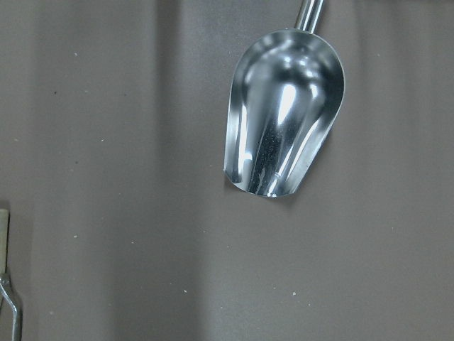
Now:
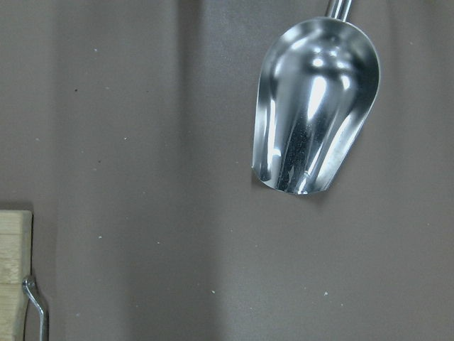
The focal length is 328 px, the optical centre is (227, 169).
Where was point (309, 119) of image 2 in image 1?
[279, 125]
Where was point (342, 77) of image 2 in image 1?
[311, 85]
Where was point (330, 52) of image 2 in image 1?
[300, 62]
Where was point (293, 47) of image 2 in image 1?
[264, 56]
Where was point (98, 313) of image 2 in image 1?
[71, 312]
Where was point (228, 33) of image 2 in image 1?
[204, 40]
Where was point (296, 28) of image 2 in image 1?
[267, 38]
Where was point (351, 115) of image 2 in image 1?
[318, 122]
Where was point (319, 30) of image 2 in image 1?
[289, 41]
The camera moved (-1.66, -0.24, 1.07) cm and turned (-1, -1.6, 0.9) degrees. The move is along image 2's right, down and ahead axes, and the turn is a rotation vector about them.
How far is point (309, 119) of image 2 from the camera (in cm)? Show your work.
Match in image 1: (279, 125)
Lens distortion: small
Without the rotation = (279, 125) rotated by (1, 1.6, -0.9) degrees = (288, 118)
Parallax in x = 288 - 309 = -21 px
Pixels from centre = 288 - 227 = 61 px
Depth = (focal length * move right - pixels from centre * move ahead) / parallax = (328 * (-1.66) - 61 * 1.07) / (-21) = (-544.48 - 65.27) / (-21) = -609.75 / (-21) = 29.0 cm
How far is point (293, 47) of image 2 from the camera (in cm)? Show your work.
Match in image 1: (264, 56)
Lens distortion: small
Without the rotation = (264, 56) rotated by (1, 1.6, -0.9) degrees = (272, 49)
Parallax in x = 272 - 293 = -21 px
Pixels from centre = 272 - 227 = 45 px
Depth = (focal length * move right - pixels from centre * move ahead) / parallax = (328 * (-1.66) - 45 * 1.07) / (-21) = (-544.48 - 48.15) / (-21) = -592.63 / (-21) = 28.2 cm
